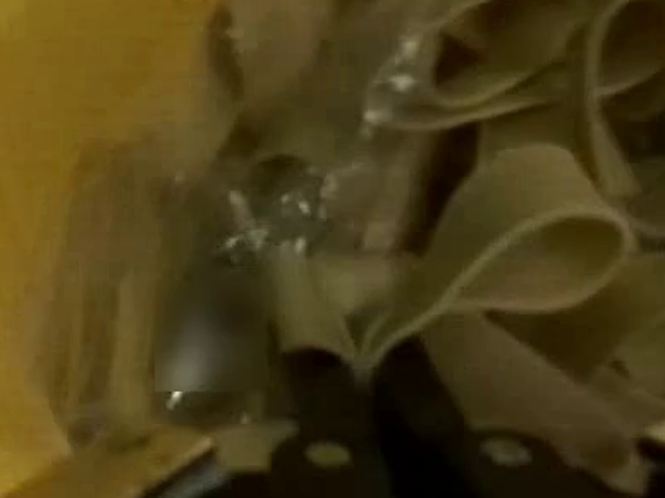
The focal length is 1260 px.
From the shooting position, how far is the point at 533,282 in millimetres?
177

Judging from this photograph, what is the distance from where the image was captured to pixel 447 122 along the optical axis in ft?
0.622

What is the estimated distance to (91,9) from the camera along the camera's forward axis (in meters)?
0.327

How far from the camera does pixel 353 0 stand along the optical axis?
0.200 m

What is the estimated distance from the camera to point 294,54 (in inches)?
7.92

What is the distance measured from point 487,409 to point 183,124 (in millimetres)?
80

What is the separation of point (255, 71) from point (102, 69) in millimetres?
145

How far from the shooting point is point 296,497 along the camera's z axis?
12.2 cm

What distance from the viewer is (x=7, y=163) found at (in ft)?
1.162

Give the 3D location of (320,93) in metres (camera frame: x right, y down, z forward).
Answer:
(-0.002, -0.024, 0.195)

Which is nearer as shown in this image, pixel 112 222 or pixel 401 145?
pixel 401 145

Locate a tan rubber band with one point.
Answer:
(549,239)

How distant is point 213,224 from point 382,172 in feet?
0.091

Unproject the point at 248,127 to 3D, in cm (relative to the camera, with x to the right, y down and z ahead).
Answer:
(-1.4, -1.9, 20.0)

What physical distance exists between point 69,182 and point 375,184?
18.5 centimetres

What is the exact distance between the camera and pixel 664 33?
0.191 m

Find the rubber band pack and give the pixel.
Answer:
[494,26]

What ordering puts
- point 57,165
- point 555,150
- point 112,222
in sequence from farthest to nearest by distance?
point 57,165, point 112,222, point 555,150
